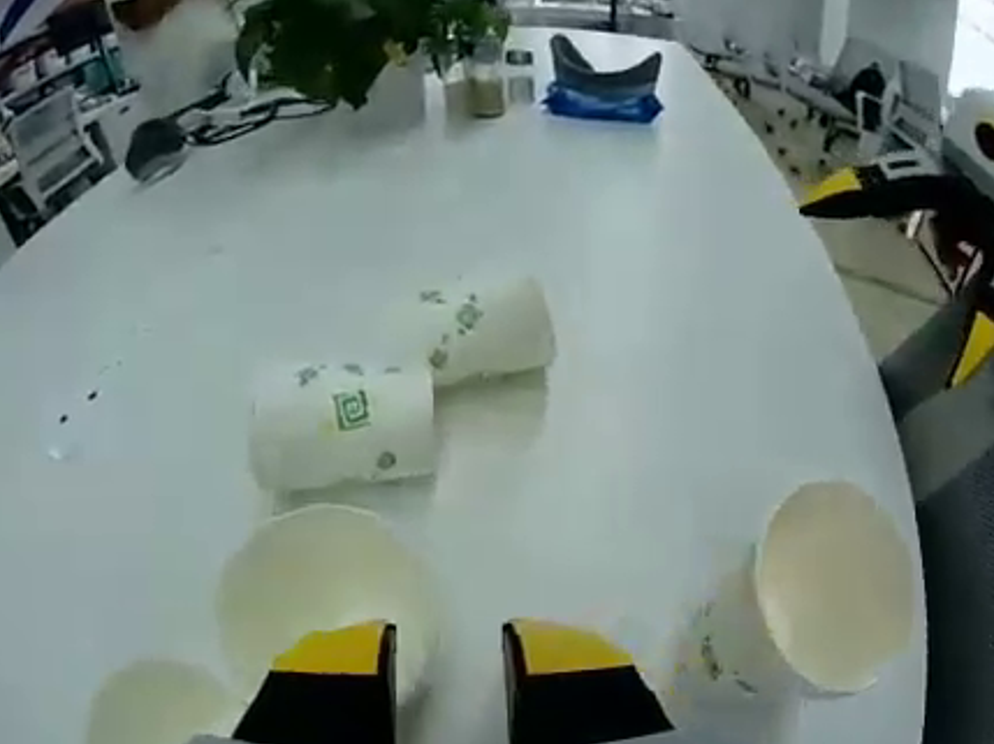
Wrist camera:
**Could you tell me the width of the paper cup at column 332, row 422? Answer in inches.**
Approx. 2 in

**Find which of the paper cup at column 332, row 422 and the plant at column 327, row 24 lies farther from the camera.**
The plant

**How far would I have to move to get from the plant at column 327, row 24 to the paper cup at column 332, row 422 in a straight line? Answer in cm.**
Approx. 55 cm

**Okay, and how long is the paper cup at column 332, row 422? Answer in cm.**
Approx. 8 cm

